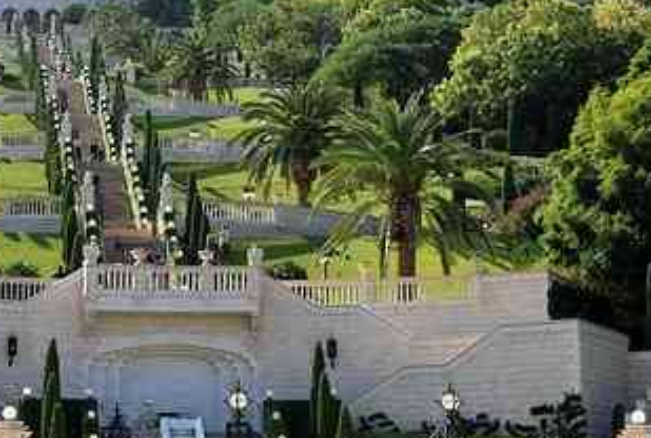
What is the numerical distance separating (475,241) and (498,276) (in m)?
3.62

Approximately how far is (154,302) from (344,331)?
4.59 m

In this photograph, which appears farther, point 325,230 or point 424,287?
point 325,230

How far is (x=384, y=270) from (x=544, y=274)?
17.8ft

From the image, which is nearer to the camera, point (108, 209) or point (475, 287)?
point (475, 287)

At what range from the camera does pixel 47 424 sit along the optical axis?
49783 mm

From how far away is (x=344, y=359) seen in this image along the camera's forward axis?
186 ft

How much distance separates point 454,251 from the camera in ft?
211

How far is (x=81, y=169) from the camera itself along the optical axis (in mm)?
79424

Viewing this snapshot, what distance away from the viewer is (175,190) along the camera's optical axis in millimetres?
76224

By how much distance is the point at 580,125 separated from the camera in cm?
6724

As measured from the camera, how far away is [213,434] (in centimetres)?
5596

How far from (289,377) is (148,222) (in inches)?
602

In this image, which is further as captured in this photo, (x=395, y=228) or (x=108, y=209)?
(x=108, y=209)

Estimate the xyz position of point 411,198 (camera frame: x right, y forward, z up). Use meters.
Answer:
(2.17, 59.78, 0.50)

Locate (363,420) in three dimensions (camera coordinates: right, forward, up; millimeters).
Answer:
(881, 55479, -4690)

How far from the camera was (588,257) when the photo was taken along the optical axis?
6228cm

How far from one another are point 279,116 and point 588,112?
1095cm

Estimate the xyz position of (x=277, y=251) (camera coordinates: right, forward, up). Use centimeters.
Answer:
(-143, 7016, -97)

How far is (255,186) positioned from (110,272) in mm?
23342

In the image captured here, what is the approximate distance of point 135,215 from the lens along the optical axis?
72490mm
